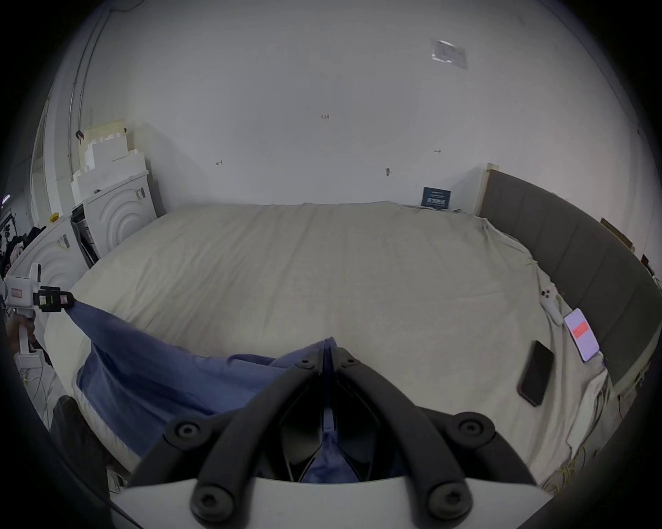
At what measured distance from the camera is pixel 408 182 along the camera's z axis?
96.0cm

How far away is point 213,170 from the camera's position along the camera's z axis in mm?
970

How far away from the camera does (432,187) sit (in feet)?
3.146

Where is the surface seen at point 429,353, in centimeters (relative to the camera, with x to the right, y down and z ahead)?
(17.5, 15.8, 29.9)

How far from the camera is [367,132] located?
2.735ft

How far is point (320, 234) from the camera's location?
65.9cm

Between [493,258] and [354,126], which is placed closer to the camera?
[493,258]

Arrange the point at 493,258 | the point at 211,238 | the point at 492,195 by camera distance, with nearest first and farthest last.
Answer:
the point at 493,258
the point at 211,238
the point at 492,195

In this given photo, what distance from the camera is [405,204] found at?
1.028 metres

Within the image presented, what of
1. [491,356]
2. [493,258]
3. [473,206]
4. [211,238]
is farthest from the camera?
[473,206]

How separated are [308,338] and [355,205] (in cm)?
76.5

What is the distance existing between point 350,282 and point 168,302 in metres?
0.460

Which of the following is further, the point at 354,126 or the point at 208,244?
the point at 354,126

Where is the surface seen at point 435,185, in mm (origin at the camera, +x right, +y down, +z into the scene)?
(590, -448, 950)

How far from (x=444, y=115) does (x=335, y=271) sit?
102.2 cm

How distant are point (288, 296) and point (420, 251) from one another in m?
0.411

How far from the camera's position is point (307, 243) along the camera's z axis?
0.609 meters

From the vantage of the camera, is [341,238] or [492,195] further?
[492,195]

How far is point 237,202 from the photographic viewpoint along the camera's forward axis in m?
1.082

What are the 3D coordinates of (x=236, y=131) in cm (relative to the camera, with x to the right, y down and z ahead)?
(-52.5, -74.2, 84.1)

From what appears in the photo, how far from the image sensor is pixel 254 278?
1.519ft

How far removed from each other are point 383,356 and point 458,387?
0.145m

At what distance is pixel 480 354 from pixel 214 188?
1.427m
